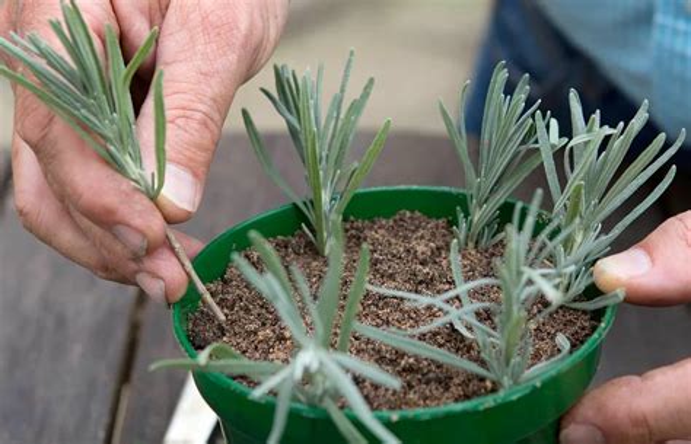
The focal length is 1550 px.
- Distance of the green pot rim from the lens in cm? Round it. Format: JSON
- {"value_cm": 47}
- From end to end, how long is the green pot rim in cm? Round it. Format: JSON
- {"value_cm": 13}
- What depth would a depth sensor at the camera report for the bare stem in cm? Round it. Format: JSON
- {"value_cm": 54}
